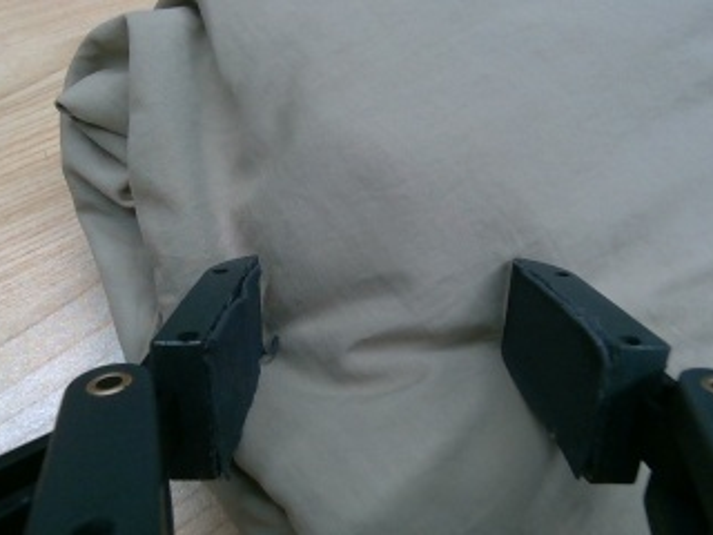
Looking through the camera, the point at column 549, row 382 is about 3.2 inches away.
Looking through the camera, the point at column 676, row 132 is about 5.0 inches away.
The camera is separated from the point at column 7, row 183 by 5.5 inches.
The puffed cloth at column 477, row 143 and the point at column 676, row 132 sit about 2.4 inches from each other.
